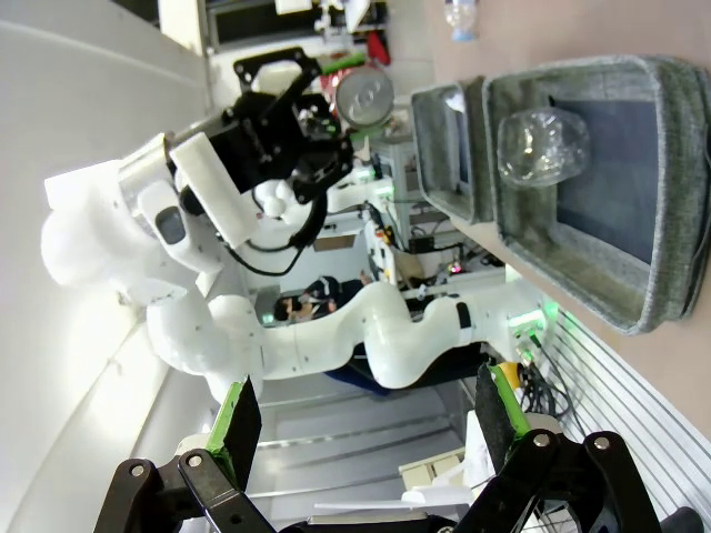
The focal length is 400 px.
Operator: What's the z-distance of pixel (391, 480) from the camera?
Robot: 3.47 meters
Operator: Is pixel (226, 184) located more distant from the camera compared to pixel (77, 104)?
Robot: no
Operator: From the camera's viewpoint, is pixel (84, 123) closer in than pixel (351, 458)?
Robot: yes
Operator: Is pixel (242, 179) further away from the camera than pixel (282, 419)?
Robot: no
